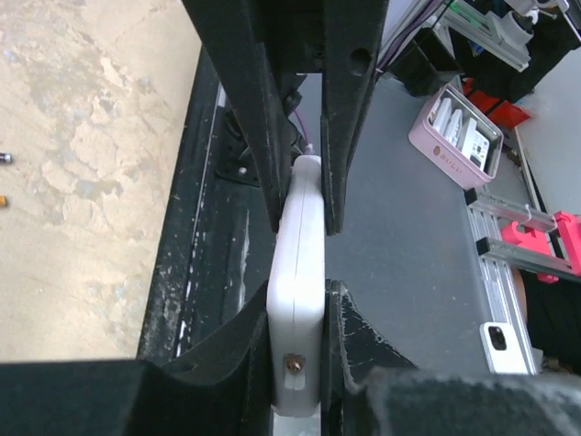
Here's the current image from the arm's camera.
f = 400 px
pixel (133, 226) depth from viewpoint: 0.466 m
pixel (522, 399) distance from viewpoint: 0.030 m
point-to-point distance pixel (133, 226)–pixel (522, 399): 0.478 m
